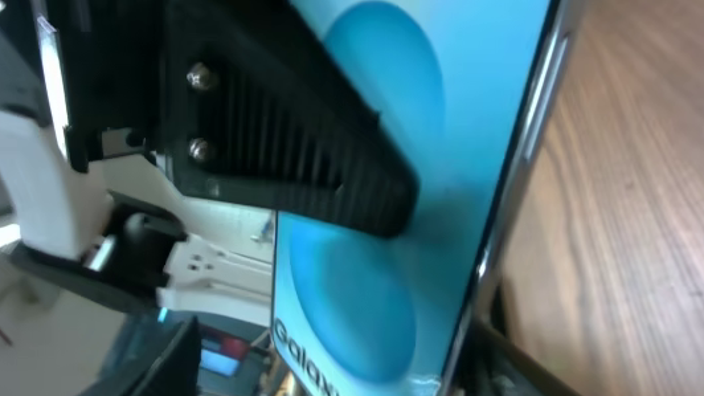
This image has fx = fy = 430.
### So is point (205, 1) further from the camera than 3.9cm, would you say? (Y/N)
Y.

### Range to the point seen at (428, 92)? Use a full sentence.
The point seen at (428, 92) sits 7cm from the camera.

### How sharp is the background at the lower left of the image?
Blurry and out of focus

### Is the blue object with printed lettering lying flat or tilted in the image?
The blue object appears tilted in the image.

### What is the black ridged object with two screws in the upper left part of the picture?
A gripper finger

